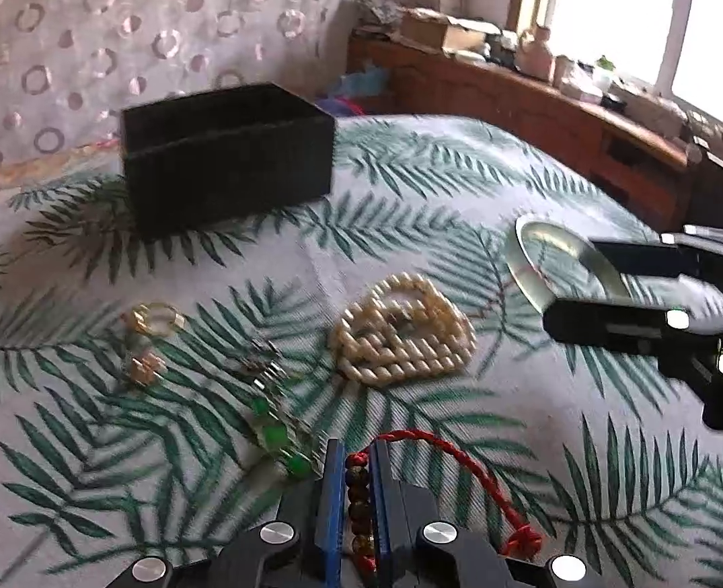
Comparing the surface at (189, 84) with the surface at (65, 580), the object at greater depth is the surface at (189, 84).
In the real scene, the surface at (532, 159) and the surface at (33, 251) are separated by forty-four centimetres, point to point.
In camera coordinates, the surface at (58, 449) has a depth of twelve centimetres.
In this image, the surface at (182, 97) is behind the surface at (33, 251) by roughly seven centimetres.
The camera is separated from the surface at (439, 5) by one hundred sixty-nine centimetres.
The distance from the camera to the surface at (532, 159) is thirty-nine centimetres.
